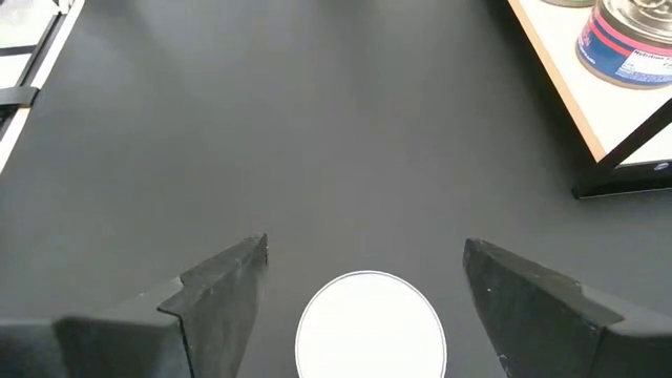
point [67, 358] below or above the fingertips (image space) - below
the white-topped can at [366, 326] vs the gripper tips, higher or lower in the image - lower
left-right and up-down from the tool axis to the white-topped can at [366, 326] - right 0.3 in and down 3.4 in
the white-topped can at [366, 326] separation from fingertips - 4.2 in
